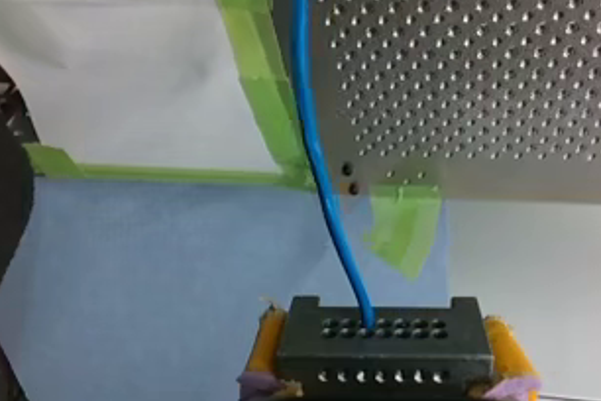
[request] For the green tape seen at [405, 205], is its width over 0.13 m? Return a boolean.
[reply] false
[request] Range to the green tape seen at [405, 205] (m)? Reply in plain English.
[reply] 0.604 m, roughly.
